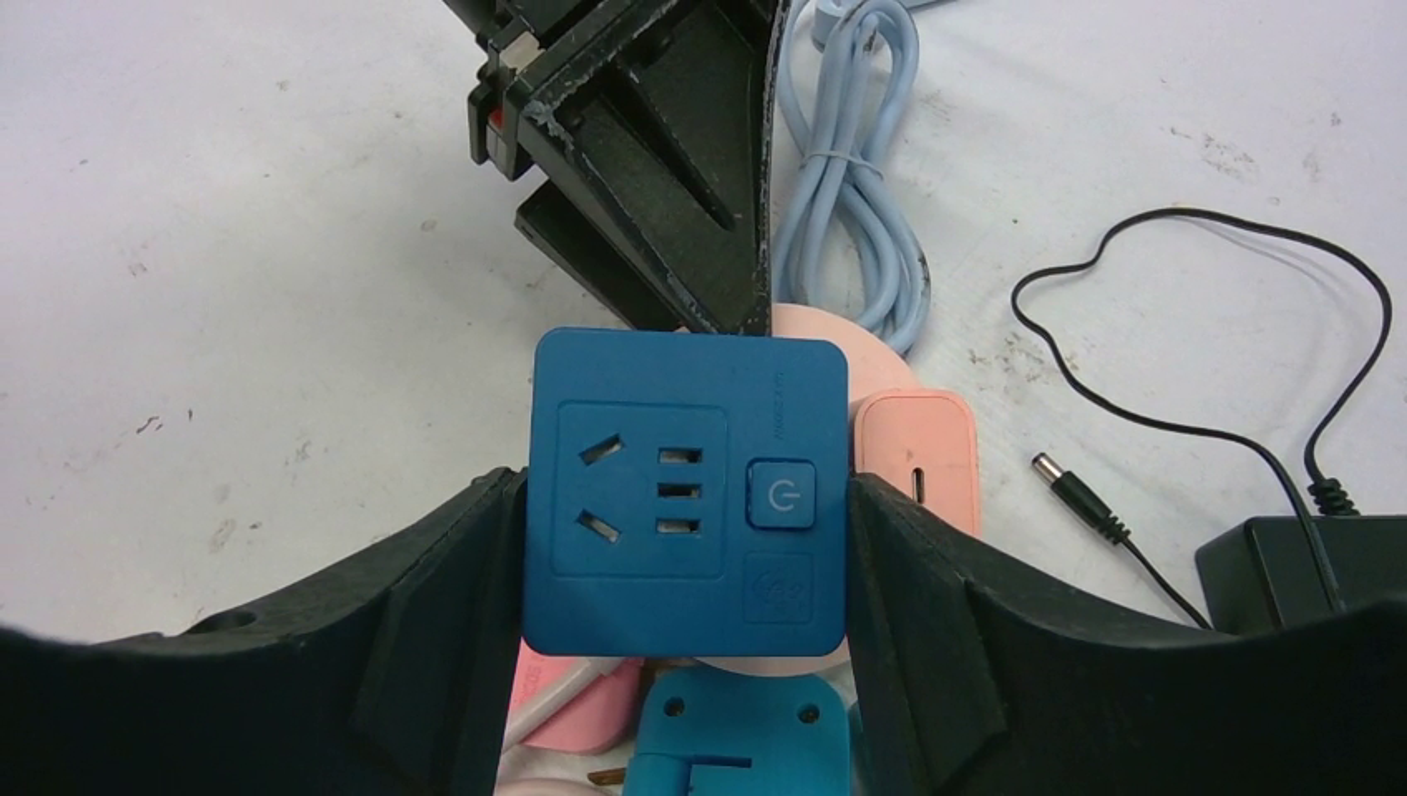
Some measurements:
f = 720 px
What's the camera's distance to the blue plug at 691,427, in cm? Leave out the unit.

12.8

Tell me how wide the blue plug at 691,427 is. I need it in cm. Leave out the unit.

5.5

